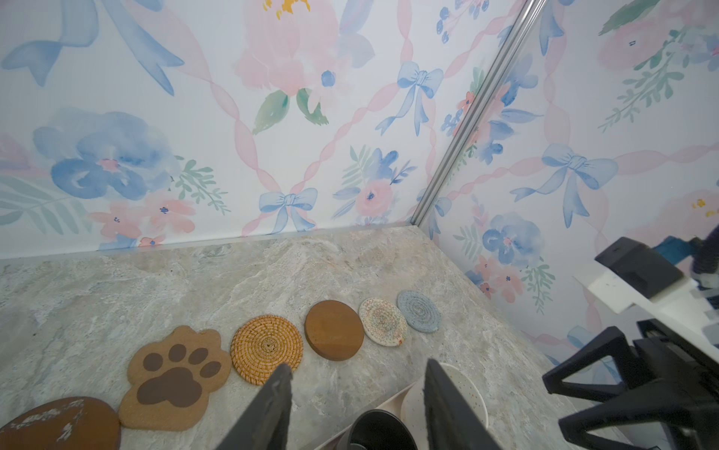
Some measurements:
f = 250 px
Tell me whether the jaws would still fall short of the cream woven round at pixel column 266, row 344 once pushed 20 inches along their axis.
no
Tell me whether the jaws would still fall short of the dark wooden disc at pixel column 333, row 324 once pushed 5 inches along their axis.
yes
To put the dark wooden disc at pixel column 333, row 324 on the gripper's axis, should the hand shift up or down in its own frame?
down
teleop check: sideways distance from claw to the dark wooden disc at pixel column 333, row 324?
1.3 inches to the left
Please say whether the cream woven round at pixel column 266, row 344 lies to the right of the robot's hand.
no
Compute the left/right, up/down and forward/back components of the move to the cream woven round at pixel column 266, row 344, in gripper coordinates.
5.3 inches to the left; 9.3 inches down; 8.6 inches forward
